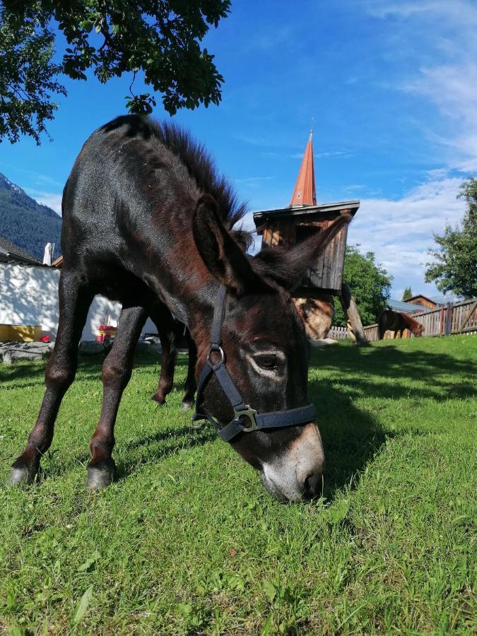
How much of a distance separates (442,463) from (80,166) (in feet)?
12.4

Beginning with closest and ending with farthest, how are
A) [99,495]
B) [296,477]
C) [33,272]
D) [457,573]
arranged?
[457,573], [296,477], [99,495], [33,272]

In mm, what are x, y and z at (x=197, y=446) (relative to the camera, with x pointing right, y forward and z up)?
(-357, 3748, -1123)

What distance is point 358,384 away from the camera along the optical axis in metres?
7.98

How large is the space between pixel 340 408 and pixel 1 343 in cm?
1566

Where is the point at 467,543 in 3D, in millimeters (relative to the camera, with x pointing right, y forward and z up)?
(1140, 2143, -1120)

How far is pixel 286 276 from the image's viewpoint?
2598 millimetres

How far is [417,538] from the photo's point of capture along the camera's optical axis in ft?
7.13

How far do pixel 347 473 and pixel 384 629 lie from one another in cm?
148

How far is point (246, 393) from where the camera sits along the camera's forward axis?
237 cm

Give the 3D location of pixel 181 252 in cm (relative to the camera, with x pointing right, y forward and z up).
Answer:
(-36, 274, 42)

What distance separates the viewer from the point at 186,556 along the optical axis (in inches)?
79.6

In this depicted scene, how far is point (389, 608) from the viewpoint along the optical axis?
5.58ft

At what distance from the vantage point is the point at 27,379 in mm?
9195

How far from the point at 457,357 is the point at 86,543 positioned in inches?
513

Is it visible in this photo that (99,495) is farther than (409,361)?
No

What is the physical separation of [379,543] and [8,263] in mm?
24138

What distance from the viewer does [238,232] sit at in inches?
114

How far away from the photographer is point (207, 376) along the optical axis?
2.48m

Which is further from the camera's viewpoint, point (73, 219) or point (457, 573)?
point (73, 219)

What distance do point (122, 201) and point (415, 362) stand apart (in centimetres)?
1101

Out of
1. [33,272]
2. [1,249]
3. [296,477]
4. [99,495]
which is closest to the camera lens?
[296,477]

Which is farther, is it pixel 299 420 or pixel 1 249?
pixel 1 249
